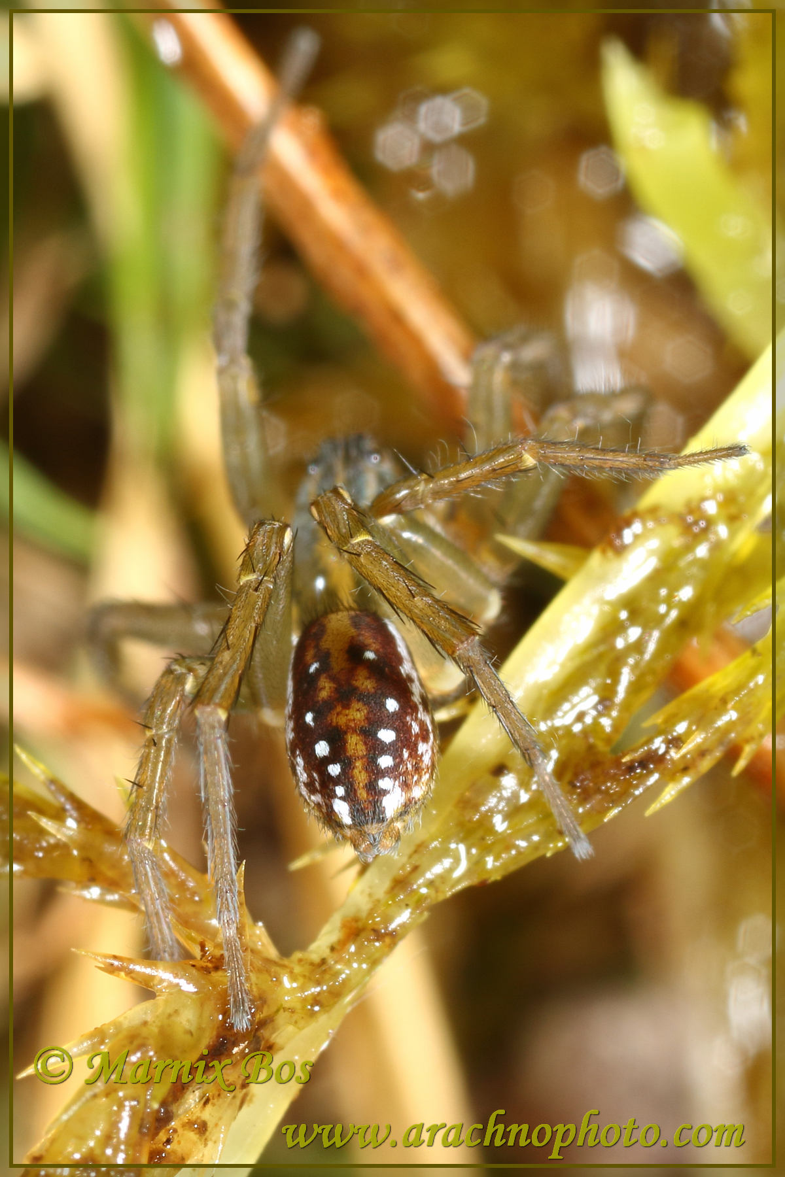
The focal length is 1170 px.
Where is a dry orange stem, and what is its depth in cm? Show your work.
Position in the image: (333, 216)
Opposite edges: (163, 4), (464, 403)
Size in pixels = sqrt((464 - 163)^2 + (403 - 4)^2) = 500 px
Physical size: about 1.0 cm
Depth = focal length * physical size / size in pixels = 1170 * 1.0 / 500 = 2.3 cm
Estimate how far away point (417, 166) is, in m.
0.029
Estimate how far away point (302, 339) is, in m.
0.029
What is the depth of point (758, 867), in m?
0.022
